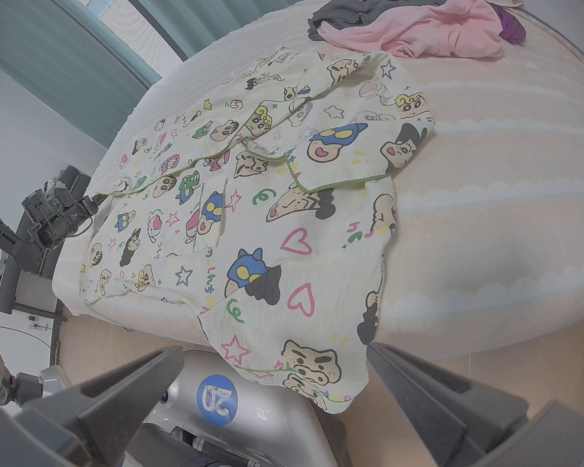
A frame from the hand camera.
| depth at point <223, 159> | 25.1 centimeters |
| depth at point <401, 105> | 18.0 centimeters |
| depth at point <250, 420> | 25.0 centimeters |
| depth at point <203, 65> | 62.0 centimeters |
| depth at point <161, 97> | 67.3 centimeters |
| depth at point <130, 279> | 22.8 centimeters |
